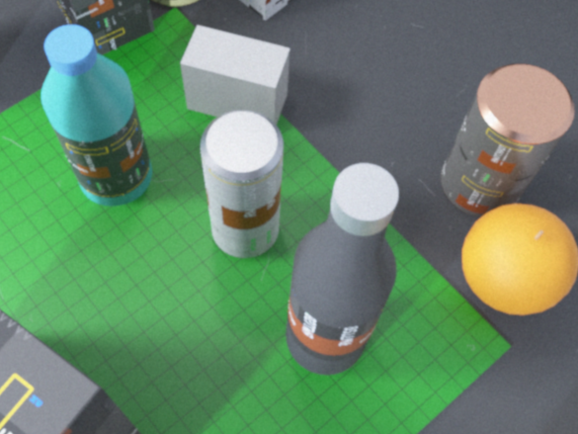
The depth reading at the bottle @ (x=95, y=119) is 48.4 centimetres.
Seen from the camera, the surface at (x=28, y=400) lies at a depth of 30.7 centimetres.
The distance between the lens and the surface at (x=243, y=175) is 45.6 centimetres.
